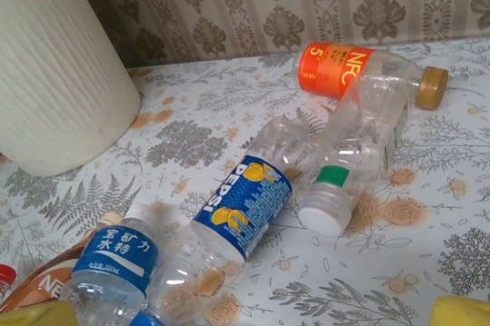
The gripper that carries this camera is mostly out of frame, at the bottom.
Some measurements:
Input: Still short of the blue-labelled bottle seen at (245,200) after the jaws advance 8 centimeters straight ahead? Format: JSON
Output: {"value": true}
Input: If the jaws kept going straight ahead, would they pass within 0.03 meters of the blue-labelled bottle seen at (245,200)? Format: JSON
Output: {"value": false}
